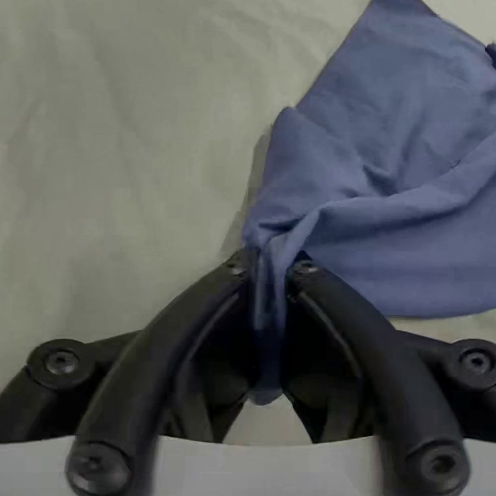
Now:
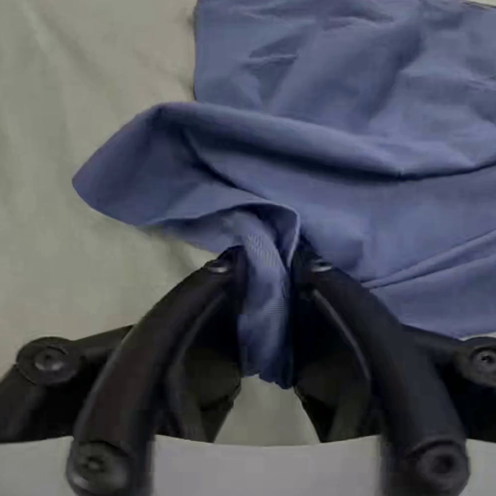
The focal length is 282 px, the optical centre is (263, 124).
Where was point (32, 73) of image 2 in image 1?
[120, 2]
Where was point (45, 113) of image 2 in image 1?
[151, 27]
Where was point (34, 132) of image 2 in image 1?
[144, 38]
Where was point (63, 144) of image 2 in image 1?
[181, 47]
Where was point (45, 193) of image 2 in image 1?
[172, 76]
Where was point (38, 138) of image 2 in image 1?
[150, 42]
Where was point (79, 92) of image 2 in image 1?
[184, 18]
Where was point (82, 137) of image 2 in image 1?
[200, 44]
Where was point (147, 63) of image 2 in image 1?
[239, 9]
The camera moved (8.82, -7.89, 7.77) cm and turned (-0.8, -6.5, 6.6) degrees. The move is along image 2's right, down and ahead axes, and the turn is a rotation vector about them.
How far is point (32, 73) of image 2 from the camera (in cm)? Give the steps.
Match in image 1: (120, 2)
Lens distortion: too large to triangulate
Estimated depth ≈ 22.8 cm
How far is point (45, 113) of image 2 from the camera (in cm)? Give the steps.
Match in image 1: (151, 27)
Lens distortion: too large to triangulate
Estimated depth ≈ 18.8 cm
